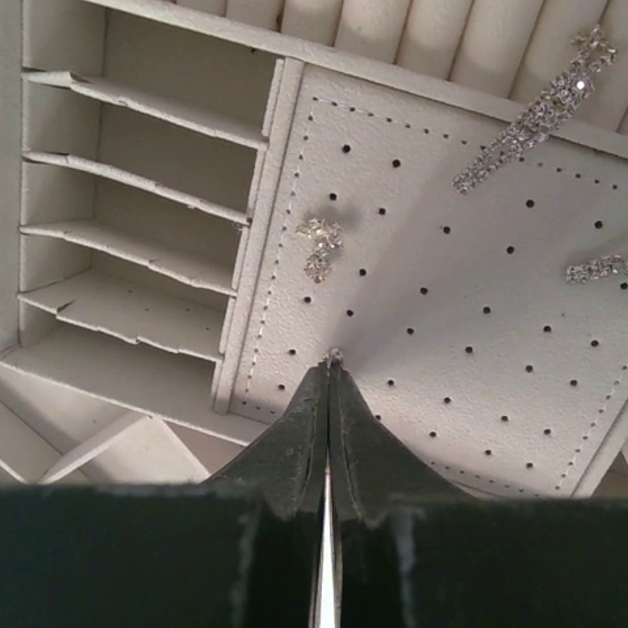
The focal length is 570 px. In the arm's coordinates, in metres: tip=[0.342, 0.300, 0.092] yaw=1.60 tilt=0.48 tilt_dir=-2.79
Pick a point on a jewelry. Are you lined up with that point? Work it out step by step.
Jewelry: pixel (551, 110)
Going straight down, the gripper lands at: (332, 366)
Offset right in the image: about 0.046 m
Offset up in the image: about 0.068 m
Image right, in the arm's axes = (cos(yaw), sin(yaw)) = (cos(1.60), sin(1.60)) = (-0.029, 1.000)
Image up, in the arm's axes = (-sin(yaw), cos(yaw)) = (-1.000, -0.029)
Move = offset right * image right + offset up * image up = 0.046 * (-0.029, 1.000) + 0.068 * (-1.000, -0.029) = (-0.069, 0.044) m
Goal = tip + move = (0.342, 0.300) + (-0.069, 0.044) = (0.273, 0.344) m
Distance to move = sqrt((-0.069)^2 + 0.044^2) = 0.082 m
Lined up (within 0.02 m)? 0.082 >= 0.02, so no
